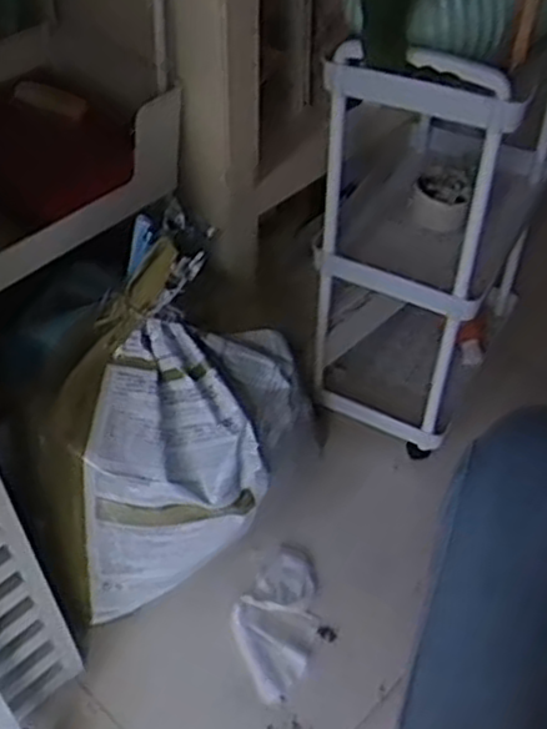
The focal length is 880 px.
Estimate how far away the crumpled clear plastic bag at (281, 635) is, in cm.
104.9
